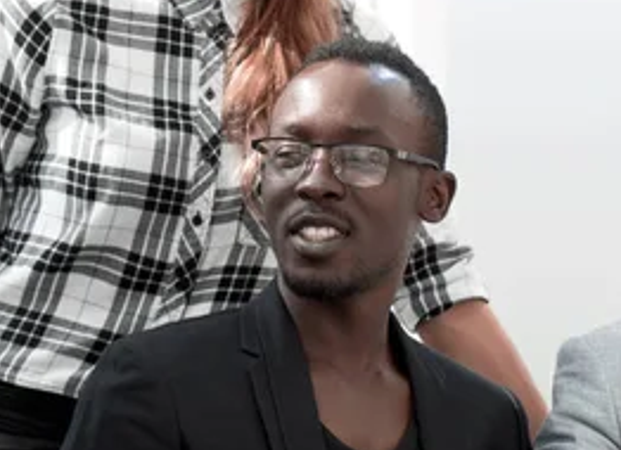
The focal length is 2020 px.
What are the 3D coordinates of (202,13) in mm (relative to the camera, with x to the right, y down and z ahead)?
(-135, -265, 2517)

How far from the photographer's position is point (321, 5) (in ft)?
8.35

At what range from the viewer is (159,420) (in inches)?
81.2

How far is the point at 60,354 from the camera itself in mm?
2410

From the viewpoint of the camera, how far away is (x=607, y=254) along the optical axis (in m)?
4.18

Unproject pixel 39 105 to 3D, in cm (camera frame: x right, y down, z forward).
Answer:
(-33, -15, 246)

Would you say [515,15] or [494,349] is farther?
[515,15]

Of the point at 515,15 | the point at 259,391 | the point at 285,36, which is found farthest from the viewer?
the point at 515,15

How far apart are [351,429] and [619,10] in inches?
85.7

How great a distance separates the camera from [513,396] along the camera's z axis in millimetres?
2337

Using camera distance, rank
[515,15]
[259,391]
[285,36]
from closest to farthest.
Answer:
[259,391]
[285,36]
[515,15]

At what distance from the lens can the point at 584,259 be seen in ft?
13.6

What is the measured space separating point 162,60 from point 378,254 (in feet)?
1.44

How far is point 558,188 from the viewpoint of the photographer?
13.5ft

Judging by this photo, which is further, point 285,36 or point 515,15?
point 515,15

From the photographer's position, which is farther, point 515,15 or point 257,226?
point 515,15

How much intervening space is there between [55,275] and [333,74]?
0.44 m

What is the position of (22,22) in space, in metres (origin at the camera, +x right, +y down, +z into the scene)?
(-0.35, -0.25, 2.47)

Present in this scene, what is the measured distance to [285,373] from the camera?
84.1 inches

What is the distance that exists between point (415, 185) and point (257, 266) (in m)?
0.30

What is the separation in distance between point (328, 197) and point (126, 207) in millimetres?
328

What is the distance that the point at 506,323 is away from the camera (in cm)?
407

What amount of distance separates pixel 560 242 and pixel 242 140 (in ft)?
5.80
